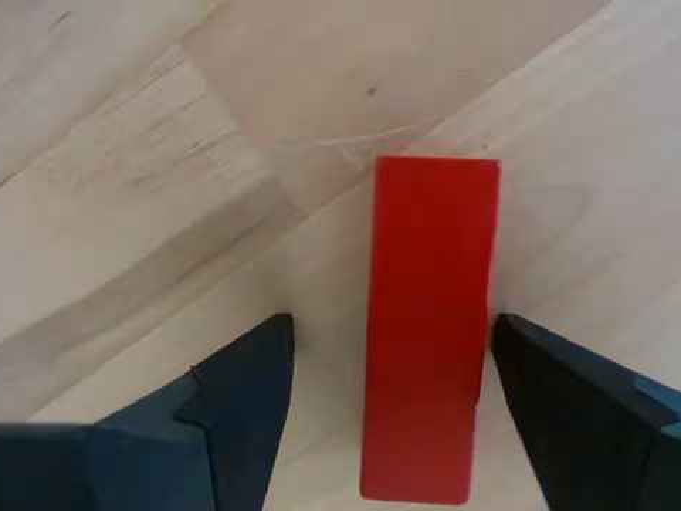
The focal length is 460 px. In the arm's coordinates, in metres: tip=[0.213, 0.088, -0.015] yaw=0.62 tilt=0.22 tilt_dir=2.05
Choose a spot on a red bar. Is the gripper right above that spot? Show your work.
Red bar: at (429, 327)
Going straight down, the gripper lands at: (389, 339)
Gap right in the image ≈ 0.007 m
Gap up in the image ≈ 0.008 m
Image right, in the arm's axes = (cos(yaw), sin(yaw)) = (cos(0.62), sin(0.62)) = (0.814, 0.581)
Image up, in the arm's axes = (-sin(yaw), cos(yaw)) = (-0.581, 0.814)
Move = gap right × image right + gap up × image up = 0.007 × (0.814, 0.581) + 0.008 × (-0.581, 0.814) = (0.001, 0.011) m
New position = tip + move = (0.213, 0.088) + (0.001, 0.011) = (0.214, 0.099) m
Distance to move = √(0.001² + 0.011²) = 0.011 m
Lined up (within 0.02 m)? 0.011 < 0.02, so yes
